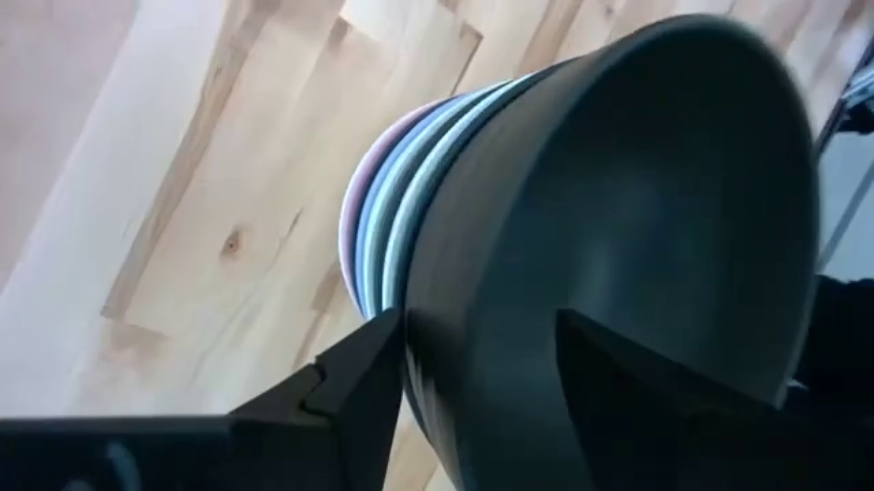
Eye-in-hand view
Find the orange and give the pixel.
The camera can't see the orange from here.
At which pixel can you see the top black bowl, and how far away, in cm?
<642, 232>, 17.5 cm
